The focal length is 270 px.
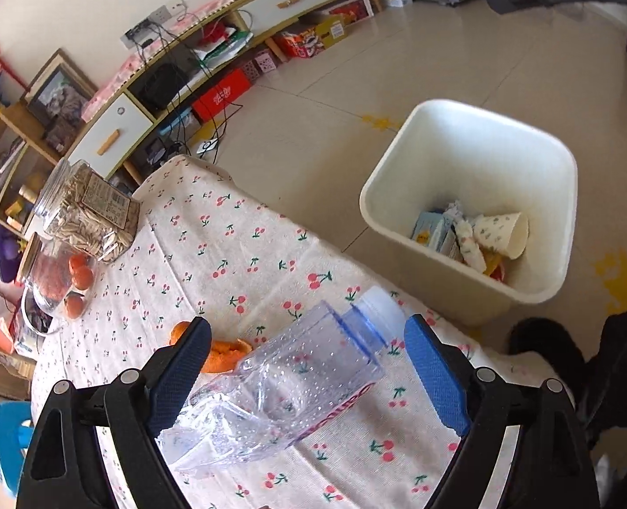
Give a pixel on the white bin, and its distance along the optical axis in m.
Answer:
(467, 115), 0.278 m

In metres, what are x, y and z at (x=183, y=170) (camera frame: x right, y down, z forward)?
(-0.185, -0.120, 0.344)

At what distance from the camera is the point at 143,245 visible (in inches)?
11.62

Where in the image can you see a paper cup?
[503,230]

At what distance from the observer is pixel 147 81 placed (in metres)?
0.772

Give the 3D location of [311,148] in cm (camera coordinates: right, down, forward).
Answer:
(-0.4, -29.4, 71.9)

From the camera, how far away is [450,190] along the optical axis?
426mm

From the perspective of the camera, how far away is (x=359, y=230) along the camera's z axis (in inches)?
22.10

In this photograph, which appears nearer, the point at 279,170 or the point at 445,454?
the point at 445,454

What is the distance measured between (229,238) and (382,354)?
0.170 metres

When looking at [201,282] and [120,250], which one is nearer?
[201,282]

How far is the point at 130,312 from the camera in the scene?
25.8cm

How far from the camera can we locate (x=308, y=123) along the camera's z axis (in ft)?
2.555

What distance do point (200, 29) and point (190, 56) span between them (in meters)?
0.129

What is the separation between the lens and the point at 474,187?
1.254 ft

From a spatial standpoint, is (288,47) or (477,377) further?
(288,47)

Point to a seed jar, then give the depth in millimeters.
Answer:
[92, 217], 255 millimeters

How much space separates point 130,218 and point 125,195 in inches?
1.59

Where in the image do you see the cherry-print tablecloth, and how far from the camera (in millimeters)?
(224,256), 239 millimeters

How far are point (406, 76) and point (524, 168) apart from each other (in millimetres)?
658

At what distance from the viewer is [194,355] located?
0.090m

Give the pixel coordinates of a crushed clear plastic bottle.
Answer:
[295, 389]
